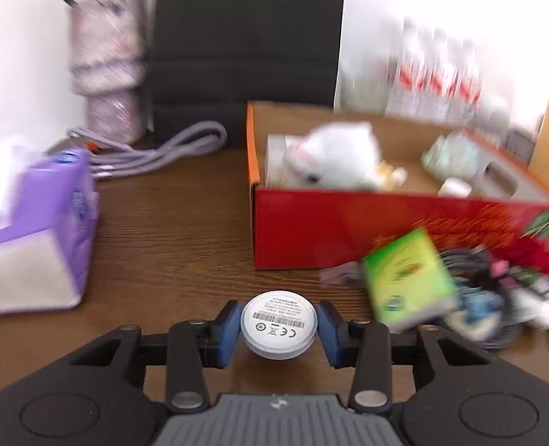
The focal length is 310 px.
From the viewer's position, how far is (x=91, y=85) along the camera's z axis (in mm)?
357

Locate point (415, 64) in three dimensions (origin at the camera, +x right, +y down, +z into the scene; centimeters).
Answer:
(22.6, -25.9, 42.5)

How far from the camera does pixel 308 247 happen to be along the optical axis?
218 mm

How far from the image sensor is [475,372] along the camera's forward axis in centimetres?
6.0

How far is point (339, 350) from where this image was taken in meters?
0.096

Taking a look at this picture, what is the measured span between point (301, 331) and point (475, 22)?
0.631 metres

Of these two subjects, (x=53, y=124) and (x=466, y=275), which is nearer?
(x=466, y=275)

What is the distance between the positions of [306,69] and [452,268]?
306mm

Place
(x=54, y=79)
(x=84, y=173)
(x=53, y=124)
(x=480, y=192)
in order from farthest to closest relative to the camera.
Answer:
(x=53, y=124), (x=54, y=79), (x=480, y=192), (x=84, y=173)

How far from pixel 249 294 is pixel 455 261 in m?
0.155

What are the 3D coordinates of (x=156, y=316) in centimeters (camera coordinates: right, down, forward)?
(-7.7, 6.1, 18.8)

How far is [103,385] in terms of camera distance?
57 millimetres

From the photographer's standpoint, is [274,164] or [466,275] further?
[274,164]

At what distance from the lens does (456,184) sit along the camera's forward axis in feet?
1.096

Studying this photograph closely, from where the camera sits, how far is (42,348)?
152 mm

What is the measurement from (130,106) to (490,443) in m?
0.504

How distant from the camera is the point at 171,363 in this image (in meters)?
0.073
